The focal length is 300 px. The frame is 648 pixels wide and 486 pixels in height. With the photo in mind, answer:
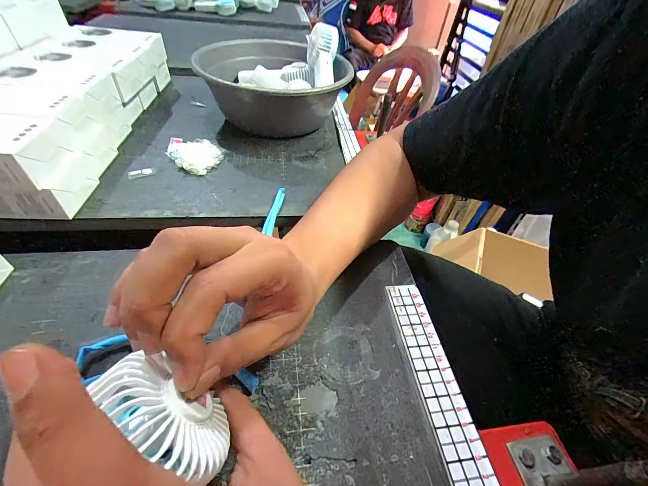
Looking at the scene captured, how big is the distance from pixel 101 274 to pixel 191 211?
0.354 ft

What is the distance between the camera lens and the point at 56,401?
79 mm

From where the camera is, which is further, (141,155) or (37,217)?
(141,155)

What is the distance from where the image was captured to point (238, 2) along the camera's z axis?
1.111 m

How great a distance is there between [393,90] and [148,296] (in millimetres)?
1091

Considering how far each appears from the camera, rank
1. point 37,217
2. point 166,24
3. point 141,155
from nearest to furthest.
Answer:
point 37,217, point 141,155, point 166,24

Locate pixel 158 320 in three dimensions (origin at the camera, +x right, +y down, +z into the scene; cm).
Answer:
(-6.9, 3.2, 12.2)

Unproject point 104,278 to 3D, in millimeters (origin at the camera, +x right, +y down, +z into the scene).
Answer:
(-201, 32, 272)

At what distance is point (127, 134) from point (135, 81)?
3.49 inches

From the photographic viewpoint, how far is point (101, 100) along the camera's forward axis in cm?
38.3

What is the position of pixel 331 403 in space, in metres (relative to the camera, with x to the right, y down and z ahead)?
(0.006, 0.118, 0.217)

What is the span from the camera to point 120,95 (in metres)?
0.423

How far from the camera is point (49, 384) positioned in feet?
0.261

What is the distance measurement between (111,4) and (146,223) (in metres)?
1.241

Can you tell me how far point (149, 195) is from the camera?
1.161 ft

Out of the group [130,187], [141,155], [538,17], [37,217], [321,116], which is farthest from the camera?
[538,17]

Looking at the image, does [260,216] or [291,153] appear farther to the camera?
[291,153]

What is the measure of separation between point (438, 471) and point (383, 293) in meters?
0.138

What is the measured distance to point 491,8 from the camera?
1792 millimetres

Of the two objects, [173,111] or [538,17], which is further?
[538,17]

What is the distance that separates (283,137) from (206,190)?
180mm

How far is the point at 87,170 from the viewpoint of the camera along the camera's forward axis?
344 millimetres

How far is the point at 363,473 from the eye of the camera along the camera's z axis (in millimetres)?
190
